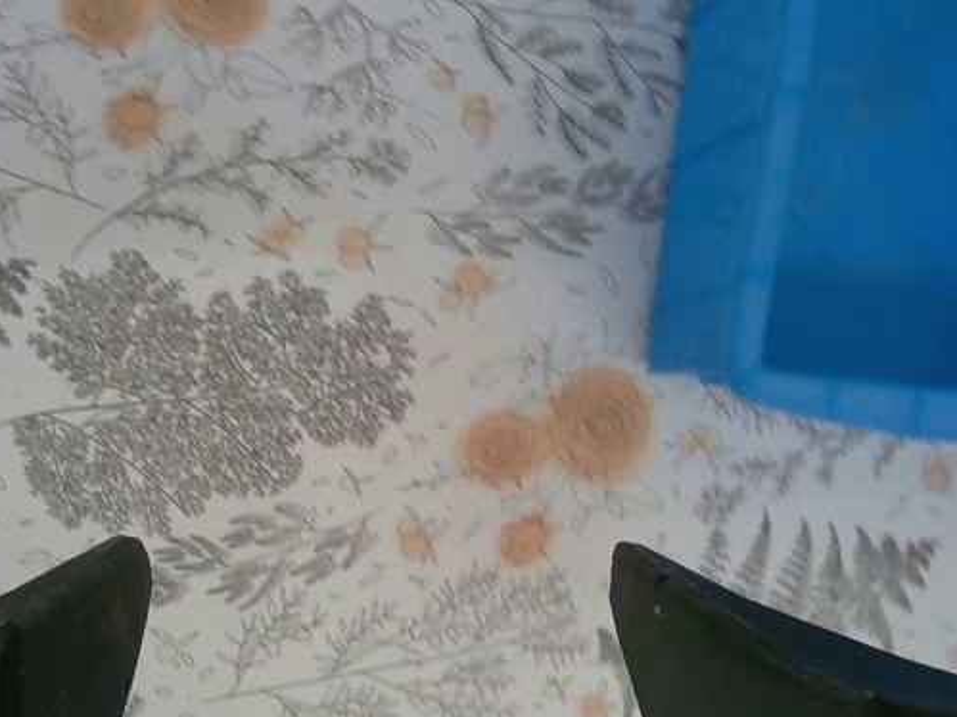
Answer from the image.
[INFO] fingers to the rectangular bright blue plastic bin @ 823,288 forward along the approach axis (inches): 6.7
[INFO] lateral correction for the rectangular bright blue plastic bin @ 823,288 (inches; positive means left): -7.1
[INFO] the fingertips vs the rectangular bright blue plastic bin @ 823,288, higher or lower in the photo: lower
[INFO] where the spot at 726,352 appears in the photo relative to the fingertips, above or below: above
